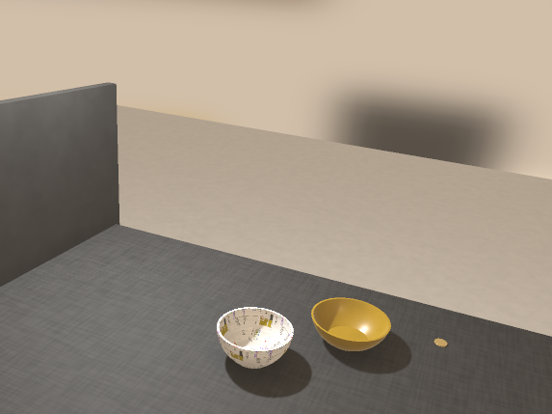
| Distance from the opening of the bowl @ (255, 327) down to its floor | 5 cm |
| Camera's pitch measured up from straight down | 69 degrees |
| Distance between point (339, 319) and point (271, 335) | 13 cm |
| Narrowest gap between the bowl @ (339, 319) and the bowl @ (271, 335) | 4 cm |
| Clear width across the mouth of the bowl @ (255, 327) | 10 cm |
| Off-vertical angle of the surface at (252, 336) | 41 degrees |
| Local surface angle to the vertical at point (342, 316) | 41 degrees |
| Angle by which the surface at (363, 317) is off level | 53 degrees |
